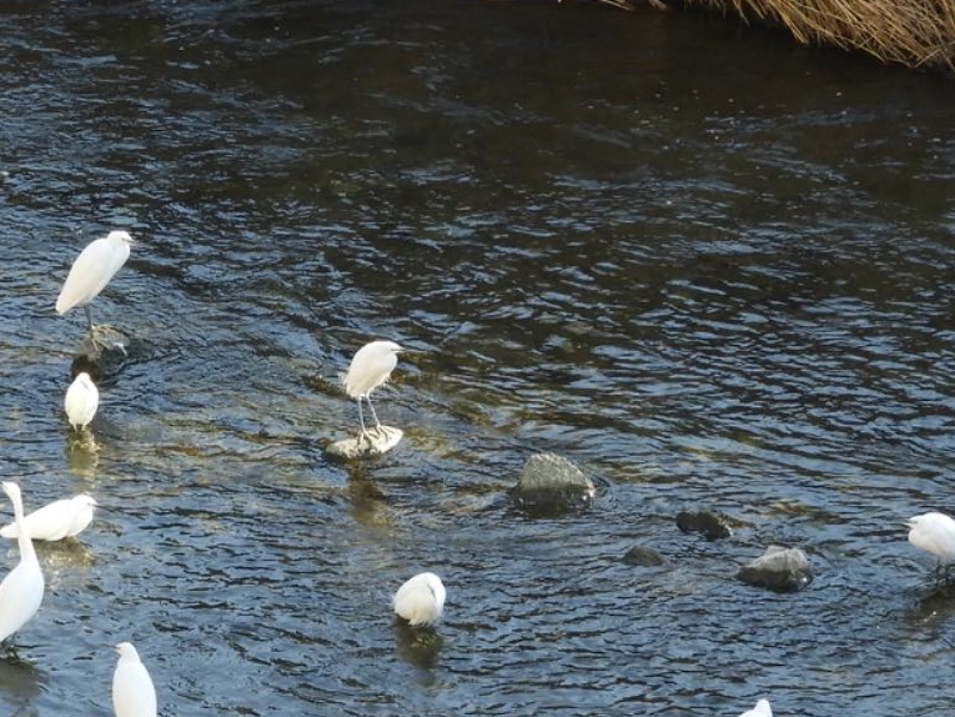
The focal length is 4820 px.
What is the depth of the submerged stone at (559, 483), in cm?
1296.1
